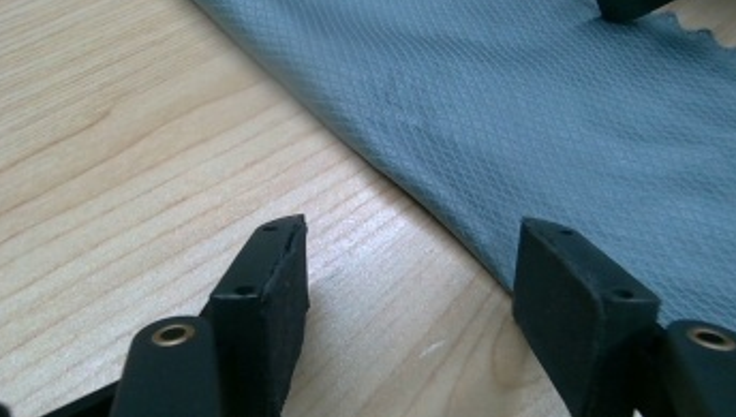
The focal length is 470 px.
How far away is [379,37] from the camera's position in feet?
0.501

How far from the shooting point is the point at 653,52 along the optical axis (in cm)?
15.1

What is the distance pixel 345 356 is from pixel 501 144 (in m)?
0.071

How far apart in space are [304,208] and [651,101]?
111 mm

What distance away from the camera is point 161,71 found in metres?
0.151

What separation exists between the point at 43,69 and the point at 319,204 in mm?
105

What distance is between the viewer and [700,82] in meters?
0.147

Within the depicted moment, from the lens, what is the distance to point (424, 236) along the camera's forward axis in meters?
0.118

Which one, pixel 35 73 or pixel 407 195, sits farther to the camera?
pixel 35 73

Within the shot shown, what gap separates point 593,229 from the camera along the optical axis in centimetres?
11.6

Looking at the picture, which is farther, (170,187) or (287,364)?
(170,187)

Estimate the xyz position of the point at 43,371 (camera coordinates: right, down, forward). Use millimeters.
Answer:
(-70, 35, 98)

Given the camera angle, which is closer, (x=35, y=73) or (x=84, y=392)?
(x=84, y=392)

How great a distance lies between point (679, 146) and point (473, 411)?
0.100m

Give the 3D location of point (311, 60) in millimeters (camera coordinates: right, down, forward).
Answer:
(-17, -45, 144)

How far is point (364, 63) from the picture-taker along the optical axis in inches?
5.74

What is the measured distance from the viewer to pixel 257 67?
152mm

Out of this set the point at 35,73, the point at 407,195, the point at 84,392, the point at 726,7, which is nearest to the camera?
the point at 84,392

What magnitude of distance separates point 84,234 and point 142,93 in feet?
0.167

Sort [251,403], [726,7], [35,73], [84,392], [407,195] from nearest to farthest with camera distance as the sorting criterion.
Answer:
[251,403] → [84,392] → [407,195] → [35,73] → [726,7]

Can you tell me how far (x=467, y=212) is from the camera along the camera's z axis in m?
0.117

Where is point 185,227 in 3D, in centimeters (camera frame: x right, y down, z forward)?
(-4.7, 0.5, 11.9)
